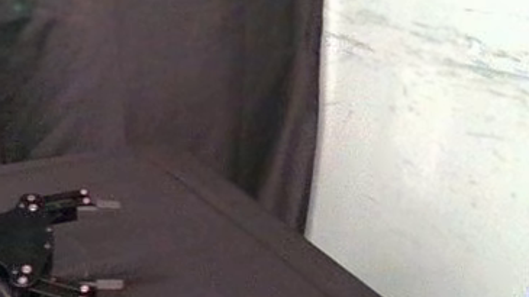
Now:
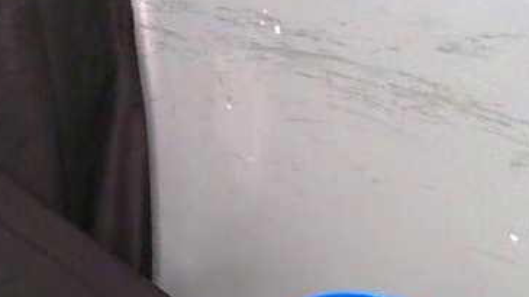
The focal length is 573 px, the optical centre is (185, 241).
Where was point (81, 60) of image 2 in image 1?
[272, 61]
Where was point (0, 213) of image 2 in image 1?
[198, 189]
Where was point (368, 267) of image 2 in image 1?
out of view
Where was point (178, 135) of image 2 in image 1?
[350, 138]
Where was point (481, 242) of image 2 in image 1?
out of view
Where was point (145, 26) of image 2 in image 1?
[333, 35]
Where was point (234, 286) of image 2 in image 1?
[383, 286]
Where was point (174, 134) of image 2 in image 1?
[345, 137]
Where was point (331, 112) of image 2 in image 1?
[520, 130]
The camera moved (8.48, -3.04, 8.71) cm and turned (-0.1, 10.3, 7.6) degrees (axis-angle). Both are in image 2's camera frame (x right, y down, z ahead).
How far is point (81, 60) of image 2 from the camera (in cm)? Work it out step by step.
In image 1: (272, 61)
Lens distortion: small
Without the rotation = (272, 61) rotated by (0.1, -10.3, -7.6) degrees = (144, 58)
Disparity in x = 144 - 81 = 63 px
Pixels from centre = 144 - 185 = -41 px
Depth = (focal length * move right - pixels from centre * move ahead) / disparity = (573 * 8.48 - (-41) * 8.71) / 63 = (4859.04 - (-357.11)) / 63 = 5216.15 / 63 = 82.8 cm
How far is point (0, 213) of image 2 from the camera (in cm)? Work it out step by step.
In image 1: (198, 189)
Lens distortion: small
Without the rotation = (198, 189) rotated by (0.1, -10.3, -7.6) degrees = (87, 193)
Disparity in x = 87 - 0 = 87 px
Pixels from centre = 87 - 185 = -98 px
Depth = (focal length * move right - pixels from centre * move ahead) / disparity = (573 * 8.48 - (-98) * 8.71) / 87 = (4859.04 - (-853.58)) / 87 = 5712.62 / 87 = 65.7 cm
